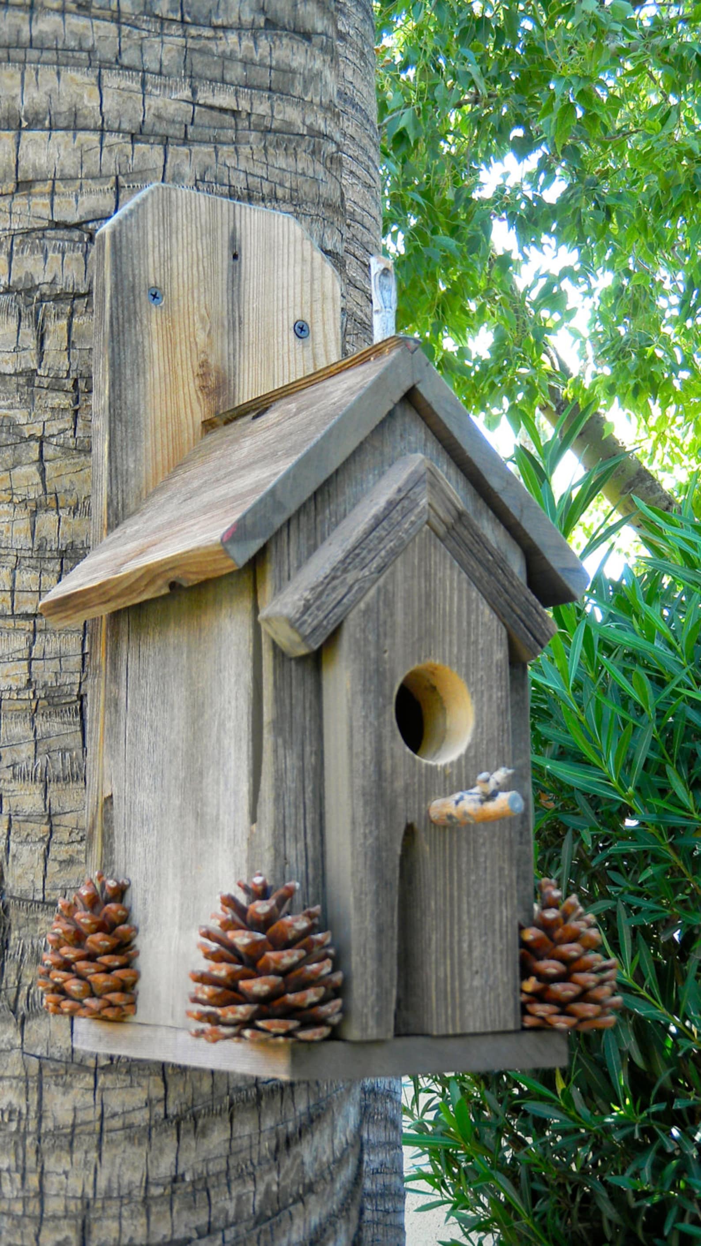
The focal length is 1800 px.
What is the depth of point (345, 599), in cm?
76.7
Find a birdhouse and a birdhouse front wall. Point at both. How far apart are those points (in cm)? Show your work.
Birdhouse: pixel (304, 648), depth ≈ 76.3 cm
Birdhouse front wall: pixel (382, 801), depth ≈ 76.2 cm
Gap across the image ≈ 7.3 cm
Depth gap = 76.3 - 76.2 = 0.1 cm
Distance = sqrt(gap across the image^2 + depth gap^2) = sqrt(7.3^2 + 0.1^2) = 7.3 cm
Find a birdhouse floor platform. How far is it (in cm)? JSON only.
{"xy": [324, 1054], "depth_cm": 73.1}
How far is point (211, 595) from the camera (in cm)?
81.9
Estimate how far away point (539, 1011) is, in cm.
78.6
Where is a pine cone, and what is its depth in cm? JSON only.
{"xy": [265, 971], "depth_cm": 72.0}
